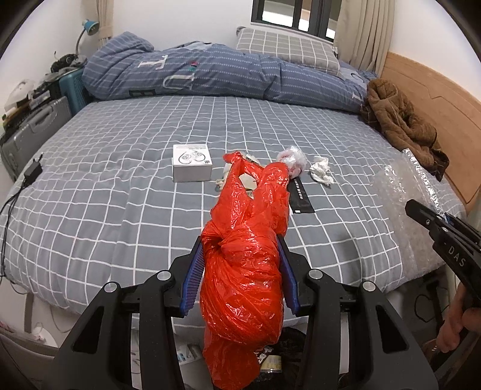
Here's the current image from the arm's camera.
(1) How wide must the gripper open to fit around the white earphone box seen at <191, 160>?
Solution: ~7.1 centimeters.
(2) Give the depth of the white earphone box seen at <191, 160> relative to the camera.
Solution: ~32.2 centimeters.
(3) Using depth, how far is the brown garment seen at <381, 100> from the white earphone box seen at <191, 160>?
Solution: ~102.2 centimeters.
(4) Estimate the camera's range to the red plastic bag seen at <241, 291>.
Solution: ~7.9 centimeters.
